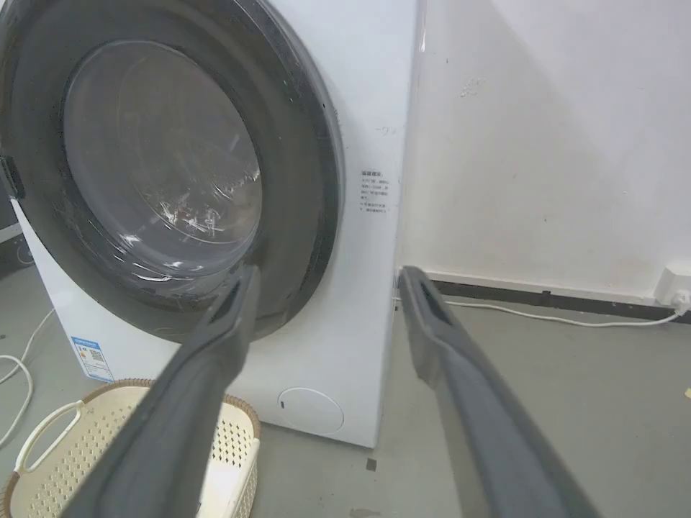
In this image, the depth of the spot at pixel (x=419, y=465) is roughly 610 millimetres.
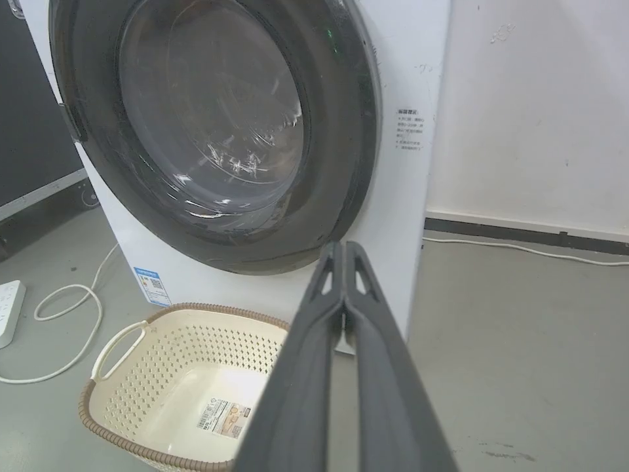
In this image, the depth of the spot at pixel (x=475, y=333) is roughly 685 millimetres.
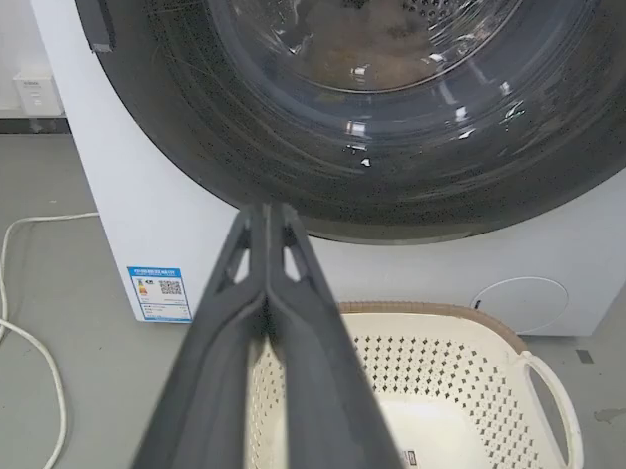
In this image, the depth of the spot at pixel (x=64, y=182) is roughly 978 millimetres.
